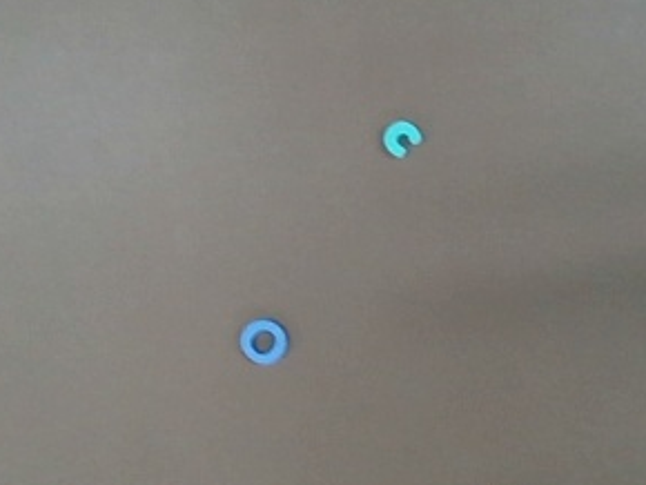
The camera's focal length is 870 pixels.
Quick one: depth of the surface at (74, 74) in metres? Round it.
0.62
What's the camera depth reading for the surface at (128, 283) in metres? Round it.
0.64
Roughly how far is the surface at (128, 283) from the surface at (477, 365) in the actual scene in metres? Round it.
0.27
Along the viewing direction, how far away is the surface at (353, 107) in metres? Round it.
0.62
Work out how far the surface at (477, 365) is from the camera's viewpoint. Give it in metres. Round it.
0.65
distance from camera to the surface at (609, 159) in metres? Round it.
0.63
